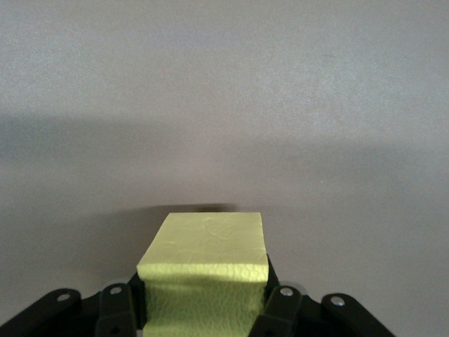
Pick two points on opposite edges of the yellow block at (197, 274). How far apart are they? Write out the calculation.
Actual span: about 5.9 cm
Opposite edges: (138, 274), (267, 274)
Span in pixels = 267 - 138 = 129 px
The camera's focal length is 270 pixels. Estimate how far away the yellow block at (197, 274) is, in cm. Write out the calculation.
Depth = focal length * actual span / span in pixels = 270 * 5.9 / 129 = 12.3 cm
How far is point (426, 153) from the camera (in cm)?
21.7
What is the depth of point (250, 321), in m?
0.13
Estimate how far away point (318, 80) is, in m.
0.19
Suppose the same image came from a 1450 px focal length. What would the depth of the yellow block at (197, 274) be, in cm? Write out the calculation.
Depth = focal length * actual span / span in pixels = 1450 * 5.9 / 129 = 66.3 cm
